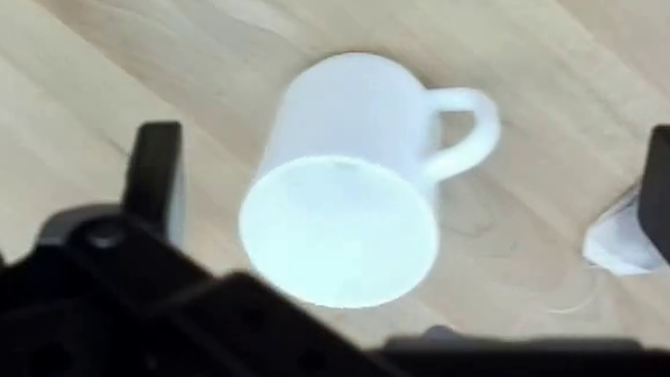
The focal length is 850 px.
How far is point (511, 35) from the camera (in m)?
0.38
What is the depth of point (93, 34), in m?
0.42
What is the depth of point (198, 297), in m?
0.10
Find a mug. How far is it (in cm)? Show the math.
Location: (340, 235)
Endpoints: (265, 148), (436, 212)
Span in the image = sqrt((436 - 265)^2 + (212 - 148)^2) = 183 px
Actual span: about 7.2 cm
Distance from the camera = focal length * actual span / span in the image = 850 * 7.2 / 183 = 33.4 cm
